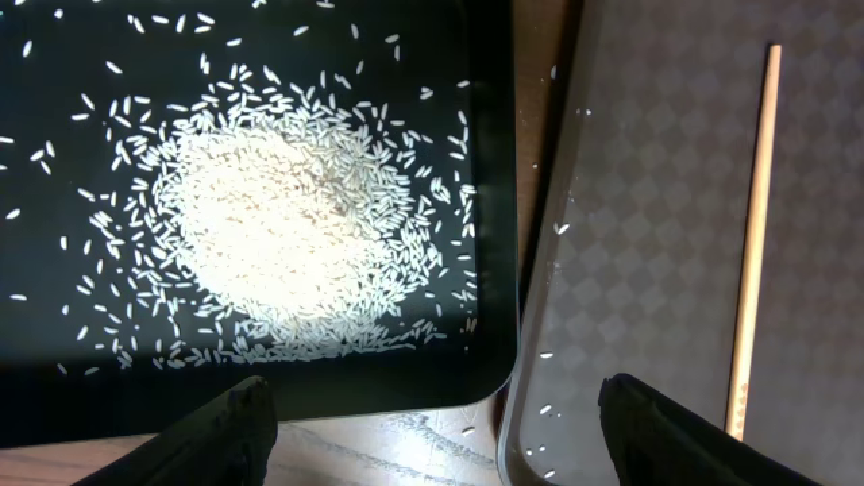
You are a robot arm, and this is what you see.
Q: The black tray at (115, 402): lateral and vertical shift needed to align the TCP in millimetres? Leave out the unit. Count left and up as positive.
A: (143, -77)
